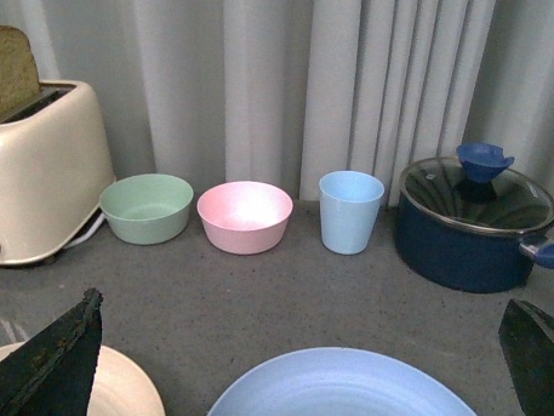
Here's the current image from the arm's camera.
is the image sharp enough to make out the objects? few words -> Yes, reasonably sharp
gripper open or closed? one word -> Open
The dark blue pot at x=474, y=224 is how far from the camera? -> Approximately 49.6 centimetres
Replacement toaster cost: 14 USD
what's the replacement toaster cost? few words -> 14 USD
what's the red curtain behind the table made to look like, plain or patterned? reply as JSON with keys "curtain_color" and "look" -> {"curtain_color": "grey, not red", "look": "plain"}
